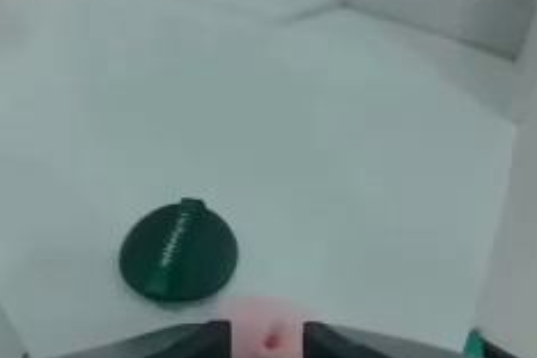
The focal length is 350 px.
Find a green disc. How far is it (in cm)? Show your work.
Position in the image: (177, 248)
Edges: (139, 296), (219, 216)
Apparent span = sqrt((219 - 139)^2 + (296 - 216)^2) = 113 px
Actual span ≈ 5.2 cm
Depth = focal length * actual span / apparent span = 350 * 5.2 / 113 = 16.1 cm
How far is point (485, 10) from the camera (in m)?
0.43
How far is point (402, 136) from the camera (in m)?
0.26
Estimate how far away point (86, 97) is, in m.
0.28
